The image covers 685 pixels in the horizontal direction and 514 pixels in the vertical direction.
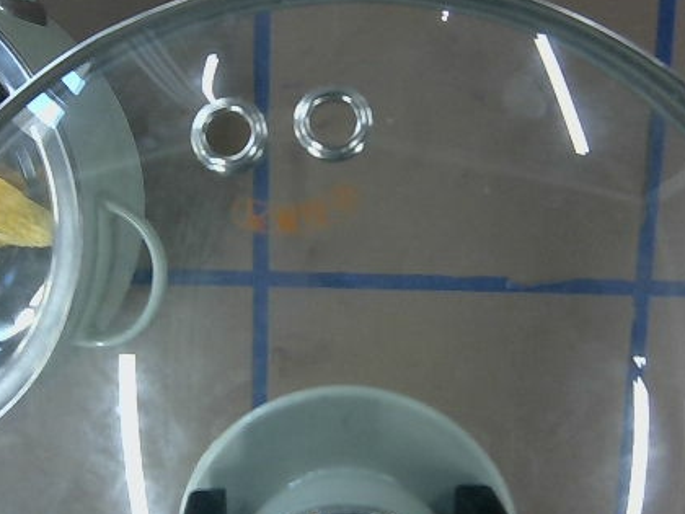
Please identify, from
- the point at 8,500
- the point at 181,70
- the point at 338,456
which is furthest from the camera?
the point at 8,500

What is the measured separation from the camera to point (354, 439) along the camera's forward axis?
14.7cm

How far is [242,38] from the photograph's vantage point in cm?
18.1

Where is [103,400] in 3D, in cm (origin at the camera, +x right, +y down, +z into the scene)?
(-7.3, 4.4, 22.6)

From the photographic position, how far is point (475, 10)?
0.576 ft

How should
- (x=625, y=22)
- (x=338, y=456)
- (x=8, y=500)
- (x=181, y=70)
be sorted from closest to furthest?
(x=338, y=456) → (x=181, y=70) → (x=8, y=500) → (x=625, y=22)

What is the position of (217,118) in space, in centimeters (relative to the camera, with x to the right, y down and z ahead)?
(-3.3, -3.7, 19.6)

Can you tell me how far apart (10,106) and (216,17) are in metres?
0.055

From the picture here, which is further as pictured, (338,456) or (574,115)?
(574,115)

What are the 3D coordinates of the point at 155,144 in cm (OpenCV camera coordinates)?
(-5.0, -3.0, 19.9)

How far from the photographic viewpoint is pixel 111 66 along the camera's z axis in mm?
179

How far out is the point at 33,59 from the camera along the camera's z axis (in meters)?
0.337

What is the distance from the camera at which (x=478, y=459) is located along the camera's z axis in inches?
5.92

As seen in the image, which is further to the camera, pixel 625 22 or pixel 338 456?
pixel 625 22

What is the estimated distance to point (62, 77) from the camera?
178 millimetres

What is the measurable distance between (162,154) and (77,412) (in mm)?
83

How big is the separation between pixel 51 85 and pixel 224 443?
0.315ft

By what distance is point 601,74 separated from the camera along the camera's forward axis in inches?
7.01

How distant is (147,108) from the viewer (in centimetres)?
19.0

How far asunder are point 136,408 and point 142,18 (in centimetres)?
12.0

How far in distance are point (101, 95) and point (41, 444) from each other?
105 millimetres

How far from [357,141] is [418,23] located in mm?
40

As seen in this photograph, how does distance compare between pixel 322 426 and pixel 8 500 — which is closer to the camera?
pixel 322 426
